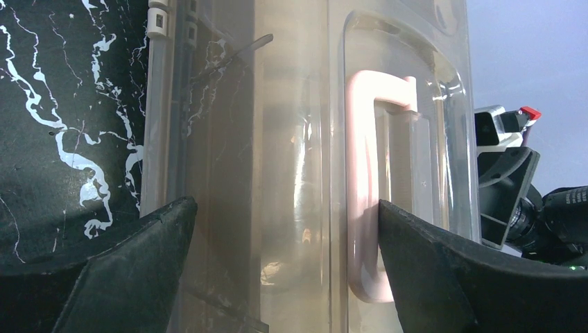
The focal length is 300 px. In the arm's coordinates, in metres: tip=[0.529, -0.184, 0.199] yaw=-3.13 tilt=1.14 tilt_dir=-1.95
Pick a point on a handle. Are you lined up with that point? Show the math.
Handle: at (372, 86)
Going straight down, the gripper lands at: (283, 205)
Error right in the image ≈ 0.038 m
Error up in the image ≈ 0.063 m
Image right, in the arm's axes = (cos(yaw), sin(yaw)) = (cos(-3.13), sin(-3.13)) = (-1.000, -0.012)
Image up, in the arm's axes = (-sin(yaw), cos(yaw)) = (0.012, -1.000)
Move = error right * image right + error up * image up = 0.038 * (-1.000, -0.012) + 0.063 * (0.012, -1.000) = (-0.037, -0.063) m
New position = tip + move = (0.529, -0.184) + (-0.037, -0.063) = (0.492, -0.247) m
Length of the move = sqrt((-0.037)^2 + (-0.063)^2) = 0.073 m
Lined up (within 0.02 m)? 0.073 >= 0.02, so no
